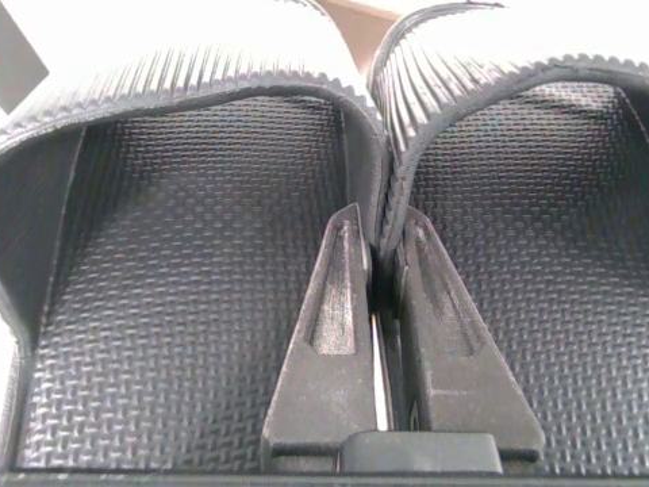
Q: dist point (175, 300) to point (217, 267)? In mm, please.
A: 17 millimetres.
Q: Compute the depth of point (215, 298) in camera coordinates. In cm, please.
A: 14.3 centimetres.
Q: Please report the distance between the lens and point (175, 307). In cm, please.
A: 14.2 centimetres.
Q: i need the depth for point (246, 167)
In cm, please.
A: 15.9 centimetres.
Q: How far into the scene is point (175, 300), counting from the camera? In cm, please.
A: 14.2 centimetres.
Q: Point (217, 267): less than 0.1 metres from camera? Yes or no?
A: No.
